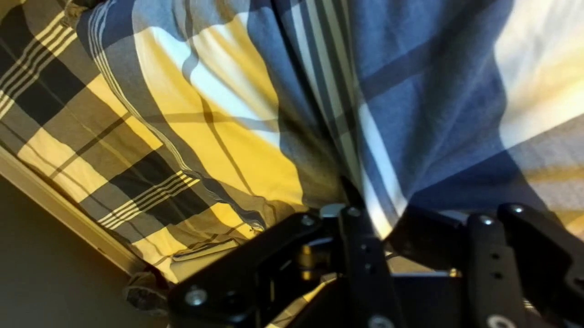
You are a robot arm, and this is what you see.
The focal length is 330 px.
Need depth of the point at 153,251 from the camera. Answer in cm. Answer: Relative to the camera, the point at 153,251 sits at a depth of 82.8 centimeters.
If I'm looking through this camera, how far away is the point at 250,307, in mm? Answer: In camera coordinates, the point at 250,307 has a depth of 89 millimeters.
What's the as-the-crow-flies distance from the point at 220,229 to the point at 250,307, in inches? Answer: The straight-line distance between the point at 220,229 and the point at 250,307 is 27.0 inches.
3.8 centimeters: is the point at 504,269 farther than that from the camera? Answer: Yes.
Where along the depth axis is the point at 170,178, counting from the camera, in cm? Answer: From the viewpoint of this photo, the point at 170,178 is 69.1 centimeters away.
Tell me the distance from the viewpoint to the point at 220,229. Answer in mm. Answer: The depth of the point at 220,229 is 748 millimeters.
